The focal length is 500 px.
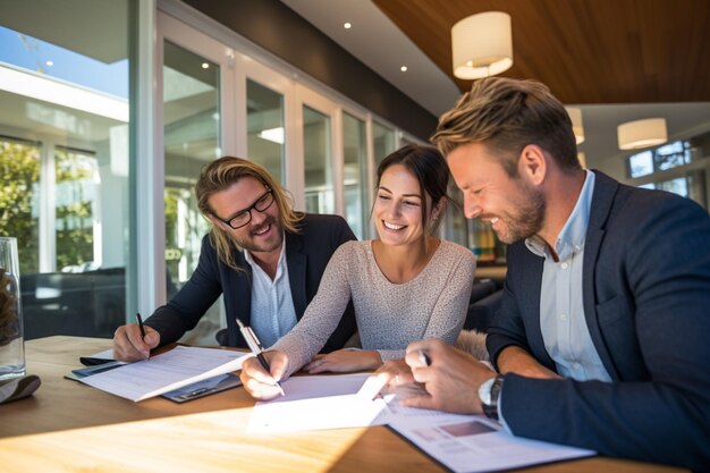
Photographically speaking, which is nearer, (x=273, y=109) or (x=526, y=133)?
(x=526, y=133)

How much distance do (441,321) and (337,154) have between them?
13.1 ft

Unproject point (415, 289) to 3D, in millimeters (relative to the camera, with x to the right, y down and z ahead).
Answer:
(196, 172, 1623)

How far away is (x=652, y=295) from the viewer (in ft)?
2.68

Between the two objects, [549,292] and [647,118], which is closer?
[549,292]

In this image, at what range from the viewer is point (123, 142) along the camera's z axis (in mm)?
2914

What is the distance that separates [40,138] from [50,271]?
25.6 inches

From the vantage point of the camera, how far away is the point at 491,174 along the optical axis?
1054 mm

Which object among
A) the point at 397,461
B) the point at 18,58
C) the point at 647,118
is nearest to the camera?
the point at 397,461

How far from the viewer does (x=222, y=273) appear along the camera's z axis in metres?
1.98

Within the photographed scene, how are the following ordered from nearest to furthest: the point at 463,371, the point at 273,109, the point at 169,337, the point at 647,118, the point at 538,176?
the point at 463,371 < the point at 538,176 < the point at 169,337 < the point at 273,109 < the point at 647,118

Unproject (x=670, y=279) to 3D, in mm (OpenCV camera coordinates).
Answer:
(501, 68, 798)

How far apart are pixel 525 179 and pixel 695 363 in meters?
0.45

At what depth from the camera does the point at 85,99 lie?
2.70m

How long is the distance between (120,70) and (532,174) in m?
2.66

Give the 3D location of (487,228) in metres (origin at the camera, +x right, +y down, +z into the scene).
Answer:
(2.74, -0.16, 10.43)

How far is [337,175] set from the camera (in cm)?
529

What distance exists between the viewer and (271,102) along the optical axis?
428 cm

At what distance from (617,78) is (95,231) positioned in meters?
6.22

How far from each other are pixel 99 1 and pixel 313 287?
7.10 ft

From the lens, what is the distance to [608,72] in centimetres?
603

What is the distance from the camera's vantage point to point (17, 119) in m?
2.37

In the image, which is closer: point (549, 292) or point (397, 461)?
point (397, 461)
